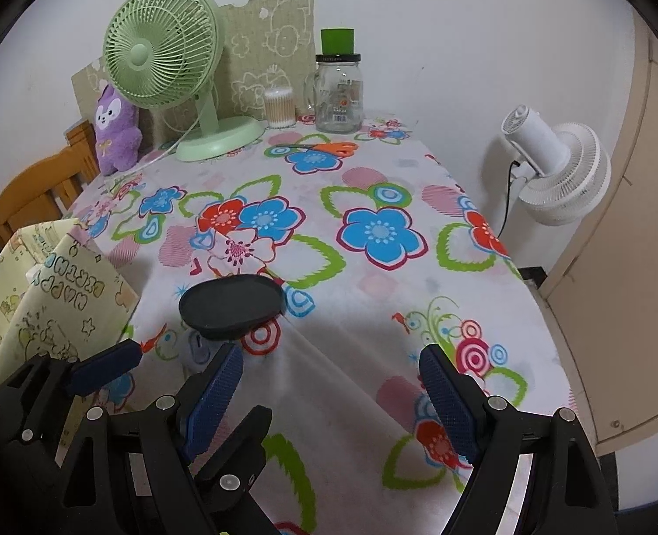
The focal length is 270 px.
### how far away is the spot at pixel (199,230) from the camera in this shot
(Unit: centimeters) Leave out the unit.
25

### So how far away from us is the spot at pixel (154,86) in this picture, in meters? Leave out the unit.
0.25

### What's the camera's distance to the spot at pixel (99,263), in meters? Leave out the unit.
0.15

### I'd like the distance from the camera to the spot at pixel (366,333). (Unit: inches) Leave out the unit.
7

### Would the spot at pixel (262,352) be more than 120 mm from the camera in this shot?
Yep

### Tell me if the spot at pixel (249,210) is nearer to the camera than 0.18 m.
Nope

